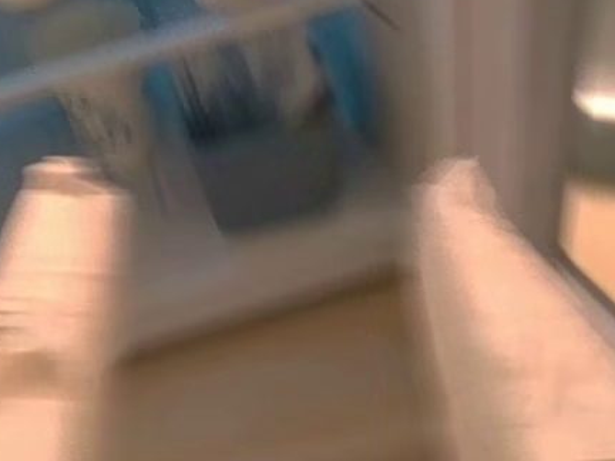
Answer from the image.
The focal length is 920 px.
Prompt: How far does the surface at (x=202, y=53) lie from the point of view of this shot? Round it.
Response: 48 cm

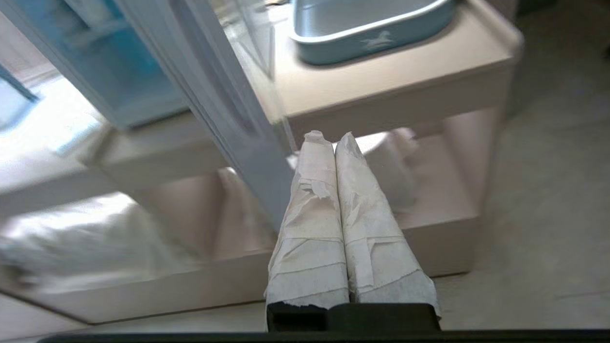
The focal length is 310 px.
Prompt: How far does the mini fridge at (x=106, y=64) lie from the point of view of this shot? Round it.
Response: 68 cm

